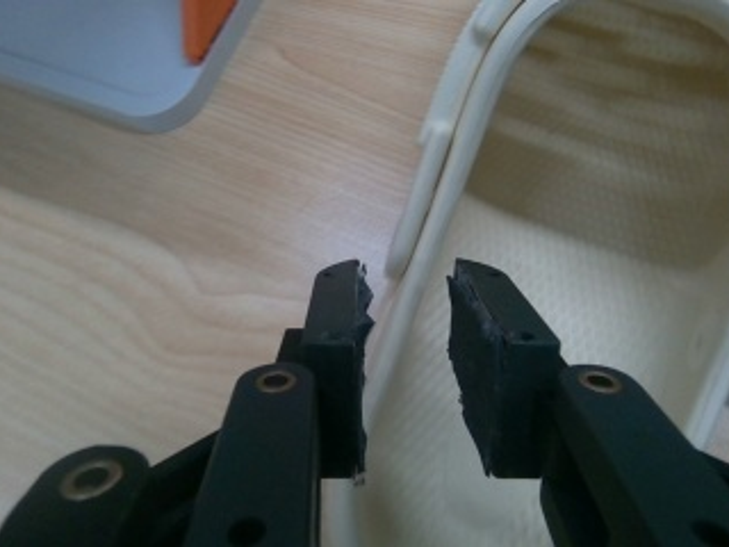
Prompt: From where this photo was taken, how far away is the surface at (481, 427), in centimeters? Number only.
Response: 8.4

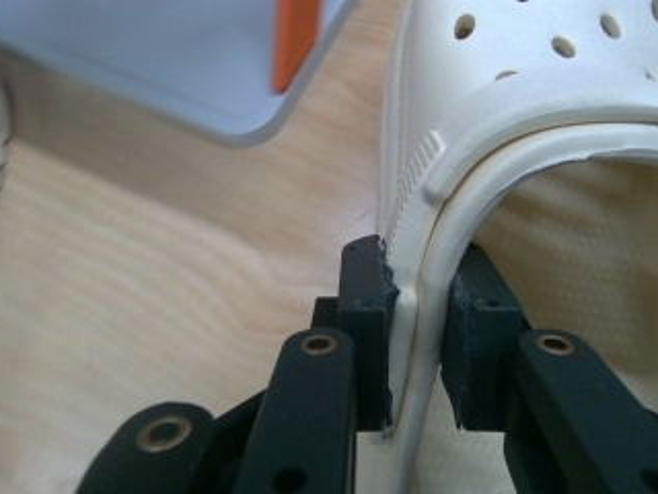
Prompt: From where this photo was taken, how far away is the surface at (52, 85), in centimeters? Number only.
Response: 27.7

